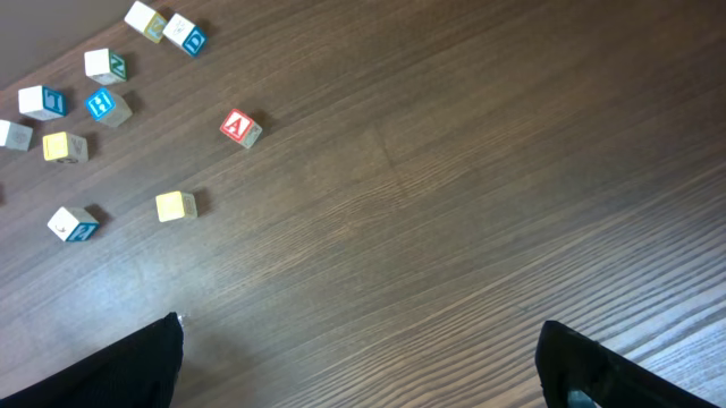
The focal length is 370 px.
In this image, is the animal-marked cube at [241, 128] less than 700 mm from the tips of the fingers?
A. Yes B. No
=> A
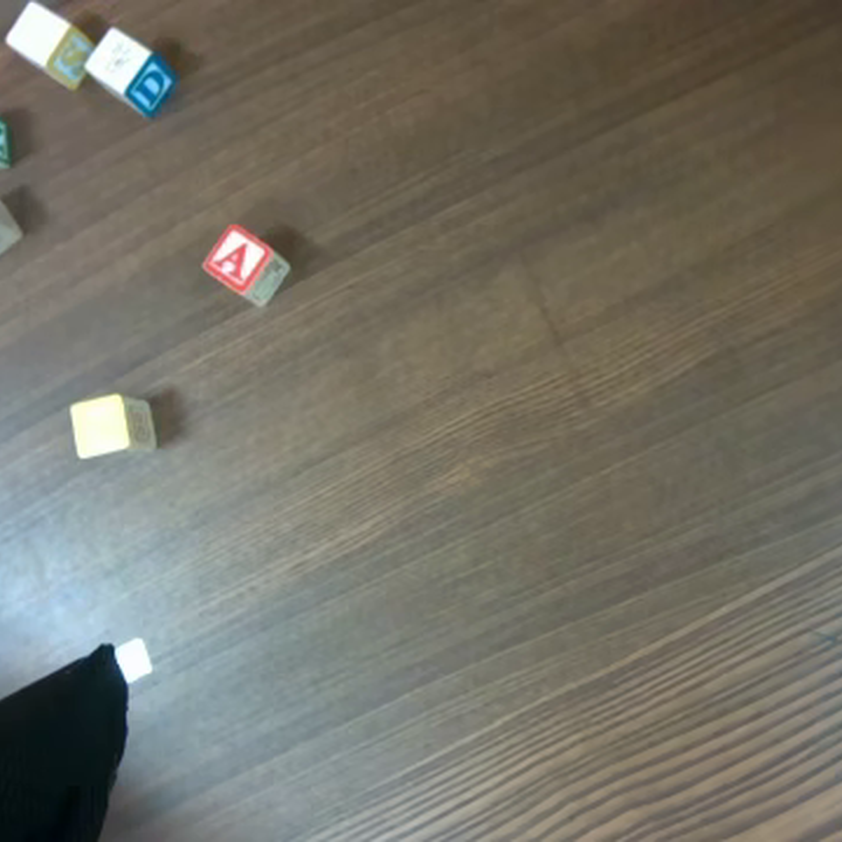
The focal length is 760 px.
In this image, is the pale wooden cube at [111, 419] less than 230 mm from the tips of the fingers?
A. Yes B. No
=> B
